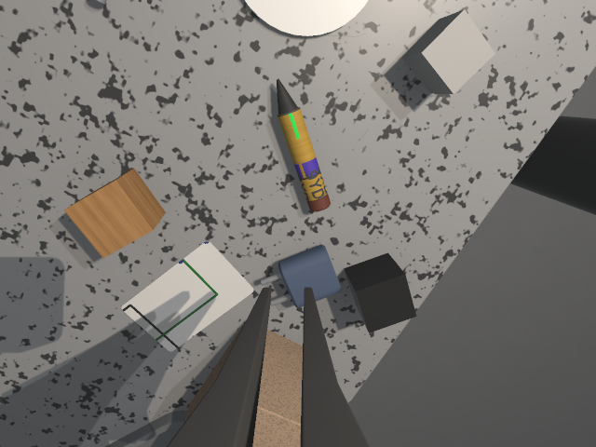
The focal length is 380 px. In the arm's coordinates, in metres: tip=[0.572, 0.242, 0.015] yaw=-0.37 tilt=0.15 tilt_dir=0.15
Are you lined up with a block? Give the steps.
Block: at (116, 213)
Spot straight below the gripper: (275, 216)
Error right in the picture ≈ -0.096 m
Error up in the picture ≈ 0.018 m
Picture right, in the arm's axes = (cos(yaw), sin(yaw)) = (cos(-0.37), sin(-0.37)) = (0.932, -0.362)
Picture up, in the arm's axes = (-sin(yaw), cos(yaw)) = (0.362, 0.932)
Move = error right × picture right + error up × picture up = -0.096 × (0.932, -0.362) + 0.018 × (0.362, 0.932) = (-0.083, 0.052) m
Target = tip + move = (0.572, 0.242) + (-0.083, 0.052) = (0.489, 0.294) m
Length of the move = √((-0.083)² + 0.052²) = 0.098 m
Lined up (within 0.02 m)? 0.098 ≥ 0.02, so no
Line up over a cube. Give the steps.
Cube: at (380, 292)
Spot straight below the gripper: (275, 216)
Error right in the picture ≈ 0.068 m
Error up in the picture ≈ -0.046 m
Picture right, in the arm's axes = (cos(yaw), sin(yaw)) = (cos(-0.37), sin(-0.37)) = (0.932, -0.362)
Picture up, in the arm's axes = (-sin(yaw), cos(yaw)) = (0.362, 0.932)
Move = error right × picture right + error up × picture up = 0.068 × (0.932, -0.362) + (-0.046) × (0.362, 0.932) = (0.047, -0.067) m
Target = tip + move = (0.572, 0.242) + (0.047, -0.067) = (0.619, 0.175) m
Length of the move = √(0.047² + (-0.067)²) = 0.082 m
Lined up before the move (within 0.02 m)? 0.082 ≥ 0.02, so no
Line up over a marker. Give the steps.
Marker: at (302, 151)
Spot straight below the gripper: (275, 216)
Error right in the picture ≈ 0.018 m
Error up in the picture ≈ 0.049 m
Picture right, in the arm's axes = (cos(yaw), sin(yaw)) = (cos(-0.37), sin(-0.37)) = (0.932, -0.362)
Picture up, in the arm's axes = (-sin(yaw), cos(yaw)) = (0.362, 0.932)
Move = error right × picture right + error up × picture up = 0.018 × (0.932, -0.362) + 0.049 × (0.362, 0.932) = (0.035, 0.039) m
Target = tip + move = (0.572, 0.242) + (0.035, 0.039) = (0.607, 0.281) m
Length of the move = √(0.035² + 0.039²) = 0.052 m
Lined up before the move (within 0.02 m)? 0.052 ≥ 0.02, so no
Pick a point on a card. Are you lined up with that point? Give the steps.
Card: at (188, 297)
Spot straight below the gripper: (275, 216)
Error right in the picture ≈ -0.068 m
Error up in the picture ≈ -0.061 m
Picture right, in the arm's axes = (cos(yaw), sin(yaw)) = (cos(-0.37), sin(-0.37)) = (0.932, -0.362)
Picture up, in the arm's axes = (-sin(yaw), cos(yaw)) = (0.362, 0.932)
Move = error right × picture right + error up × picture up = -0.068 × (0.932, -0.362) + (-0.061) × (0.362, 0.932) = (-0.085, -0.032) m
Target = tip + move = (0.572, 0.242) + (-0.085, -0.032) = (0.487, 0.210) m
Length of the move = √((-0.085)² + (-0.032)²) = 0.091 m
Lined up (within 0.02 m)? 0.091 ≥ 0.02, so no
